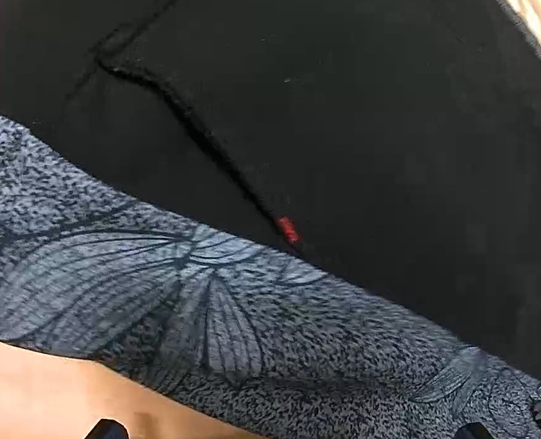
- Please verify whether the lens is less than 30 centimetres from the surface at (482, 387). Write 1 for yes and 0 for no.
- 1
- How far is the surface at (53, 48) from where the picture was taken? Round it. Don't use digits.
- nine centimetres
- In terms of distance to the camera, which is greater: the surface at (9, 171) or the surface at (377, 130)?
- the surface at (377, 130)
